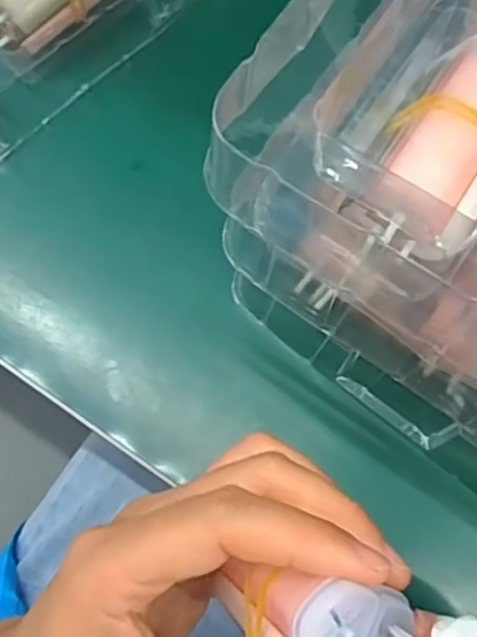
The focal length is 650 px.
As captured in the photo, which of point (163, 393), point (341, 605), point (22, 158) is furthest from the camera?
point (22, 158)

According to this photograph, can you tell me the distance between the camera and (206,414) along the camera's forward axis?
0.844 ft

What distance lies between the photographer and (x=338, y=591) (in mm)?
160

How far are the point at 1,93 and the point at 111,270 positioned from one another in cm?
9.5

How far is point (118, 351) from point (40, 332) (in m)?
0.03

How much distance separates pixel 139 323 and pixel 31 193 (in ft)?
0.25

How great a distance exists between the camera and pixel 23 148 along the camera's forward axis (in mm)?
287

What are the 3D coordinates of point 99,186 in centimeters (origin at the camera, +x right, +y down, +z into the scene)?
(-6.1, -5.8, 28.4)

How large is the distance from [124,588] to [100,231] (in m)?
0.16

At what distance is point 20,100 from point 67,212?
0.06 m

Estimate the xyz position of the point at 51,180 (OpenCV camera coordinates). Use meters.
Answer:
(-0.082, -0.060, 0.284)

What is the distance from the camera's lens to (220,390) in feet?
0.85

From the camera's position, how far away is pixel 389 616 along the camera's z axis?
0.541 feet

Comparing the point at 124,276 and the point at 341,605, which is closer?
the point at 341,605

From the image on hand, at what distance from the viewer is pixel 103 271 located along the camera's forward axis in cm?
27.6

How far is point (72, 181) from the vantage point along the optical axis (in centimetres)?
28.4

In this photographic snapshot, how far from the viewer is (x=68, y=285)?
0.27 m

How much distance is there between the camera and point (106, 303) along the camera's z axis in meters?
0.27

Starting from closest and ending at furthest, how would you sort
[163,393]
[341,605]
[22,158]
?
[341,605]
[163,393]
[22,158]

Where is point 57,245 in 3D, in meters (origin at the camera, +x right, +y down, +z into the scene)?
(-0.077, -0.031, 0.278)

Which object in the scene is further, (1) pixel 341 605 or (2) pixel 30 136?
(2) pixel 30 136

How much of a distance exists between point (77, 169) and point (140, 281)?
0.194 feet
